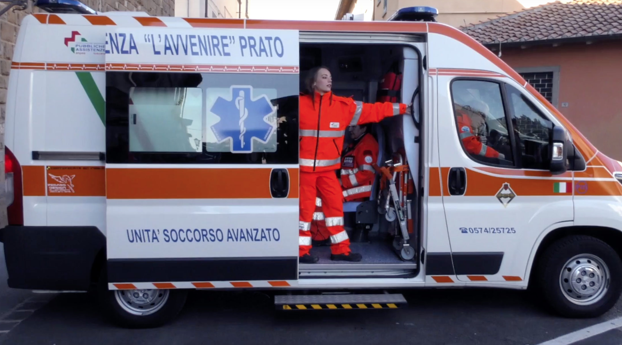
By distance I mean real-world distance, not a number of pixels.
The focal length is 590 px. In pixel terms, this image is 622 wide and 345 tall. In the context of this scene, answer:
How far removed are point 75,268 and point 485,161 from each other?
3.32m

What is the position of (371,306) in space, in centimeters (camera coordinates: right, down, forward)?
(47, 106, 467)

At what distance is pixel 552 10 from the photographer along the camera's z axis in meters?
16.7

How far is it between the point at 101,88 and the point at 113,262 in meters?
1.32

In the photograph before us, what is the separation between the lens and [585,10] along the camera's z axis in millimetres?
15752

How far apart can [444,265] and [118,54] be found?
9.87 feet

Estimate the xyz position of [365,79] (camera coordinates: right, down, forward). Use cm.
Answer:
(61, -105, 664)

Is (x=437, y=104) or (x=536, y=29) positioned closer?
(x=437, y=104)

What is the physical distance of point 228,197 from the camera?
15.0 feet

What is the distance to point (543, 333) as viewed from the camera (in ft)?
15.5

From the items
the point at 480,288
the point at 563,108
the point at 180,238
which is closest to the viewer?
the point at 180,238

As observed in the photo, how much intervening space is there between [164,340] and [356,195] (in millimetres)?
2465

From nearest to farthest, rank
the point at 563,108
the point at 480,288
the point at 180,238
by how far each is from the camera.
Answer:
the point at 180,238 → the point at 480,288 → the point at 563,108

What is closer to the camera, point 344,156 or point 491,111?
point 491,111

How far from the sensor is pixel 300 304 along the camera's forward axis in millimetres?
4652

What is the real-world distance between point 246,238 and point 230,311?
3.47 ft

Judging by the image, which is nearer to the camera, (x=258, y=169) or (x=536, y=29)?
(x=258, y=169)

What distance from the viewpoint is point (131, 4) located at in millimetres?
12774

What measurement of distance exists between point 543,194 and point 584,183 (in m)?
0.36

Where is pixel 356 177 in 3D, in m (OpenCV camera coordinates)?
(0.48, 0.05, 6.16)

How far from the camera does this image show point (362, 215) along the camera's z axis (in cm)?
604

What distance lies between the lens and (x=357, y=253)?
538 cm

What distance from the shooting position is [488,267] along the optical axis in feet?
15.7
